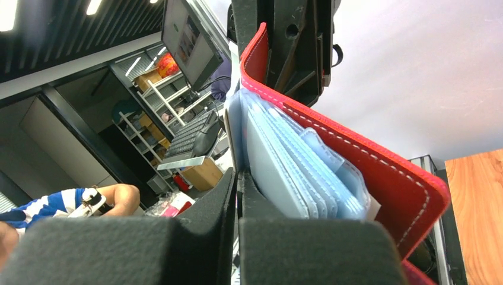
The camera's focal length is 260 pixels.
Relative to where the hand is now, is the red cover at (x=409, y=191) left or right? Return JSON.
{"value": "right"}
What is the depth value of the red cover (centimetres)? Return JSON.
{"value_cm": 8.3}
